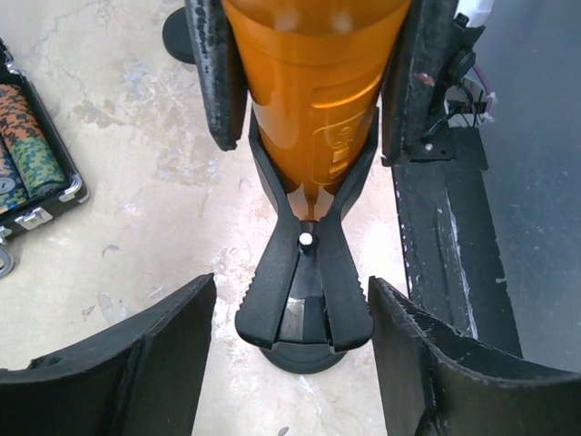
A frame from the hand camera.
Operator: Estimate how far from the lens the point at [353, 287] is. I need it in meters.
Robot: about 0.106 meters
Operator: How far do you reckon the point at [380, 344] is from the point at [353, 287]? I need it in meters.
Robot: about 0.028 meters
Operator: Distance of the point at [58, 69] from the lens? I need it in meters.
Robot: about 0.560 meters
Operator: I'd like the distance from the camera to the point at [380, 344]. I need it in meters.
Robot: about 0.121 meters
